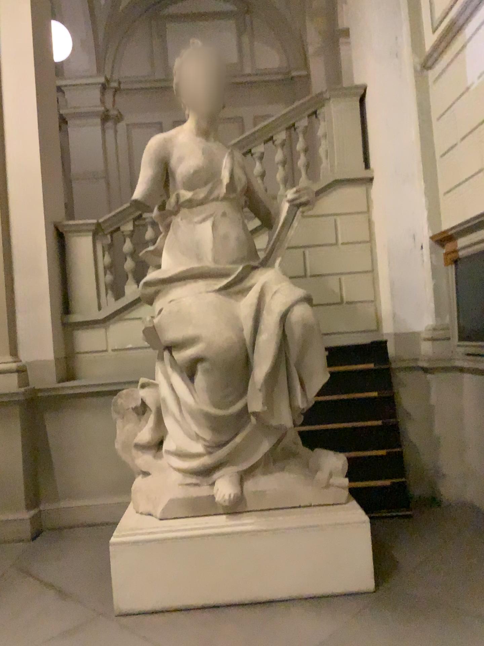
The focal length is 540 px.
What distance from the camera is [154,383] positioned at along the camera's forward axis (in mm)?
3725

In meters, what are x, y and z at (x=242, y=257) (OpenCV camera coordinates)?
(0.01, -0.40, 3.70)

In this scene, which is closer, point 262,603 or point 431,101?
point 262,603

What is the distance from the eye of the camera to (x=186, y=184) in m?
3.68

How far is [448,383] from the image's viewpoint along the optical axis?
4773 millimetres

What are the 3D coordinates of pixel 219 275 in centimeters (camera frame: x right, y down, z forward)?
(-14, -27, 352)

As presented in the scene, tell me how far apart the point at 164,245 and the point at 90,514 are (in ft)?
8.72

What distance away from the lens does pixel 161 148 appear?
3.72 meters

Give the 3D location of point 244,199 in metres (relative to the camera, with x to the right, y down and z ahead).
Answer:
(0.03, -0.88, 4.08)

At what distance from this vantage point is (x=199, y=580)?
3258mm

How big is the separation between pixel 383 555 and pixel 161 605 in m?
1.57

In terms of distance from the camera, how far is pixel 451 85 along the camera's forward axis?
4445 millimetres

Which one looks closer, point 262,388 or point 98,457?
point 262,388

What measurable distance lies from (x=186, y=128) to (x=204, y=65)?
430mm

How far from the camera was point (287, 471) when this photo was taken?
3527 millimetres

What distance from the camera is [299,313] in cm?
321

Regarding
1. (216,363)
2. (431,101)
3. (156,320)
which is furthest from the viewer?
(431,101)

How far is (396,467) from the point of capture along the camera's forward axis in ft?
15.6

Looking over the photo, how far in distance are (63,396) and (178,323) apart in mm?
2153

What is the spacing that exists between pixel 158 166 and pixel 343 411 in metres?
2.61

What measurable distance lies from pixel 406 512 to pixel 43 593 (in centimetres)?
289

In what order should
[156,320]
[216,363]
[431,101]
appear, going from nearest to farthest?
[216,363], [156,320], [431,101]
